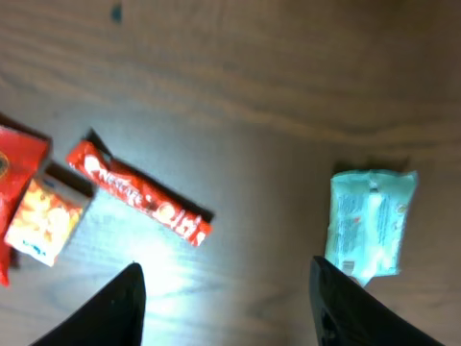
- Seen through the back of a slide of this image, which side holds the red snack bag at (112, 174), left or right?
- right
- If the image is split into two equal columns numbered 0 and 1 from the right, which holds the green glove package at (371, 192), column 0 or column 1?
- column 0
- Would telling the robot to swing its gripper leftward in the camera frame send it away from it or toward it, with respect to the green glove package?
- away from it
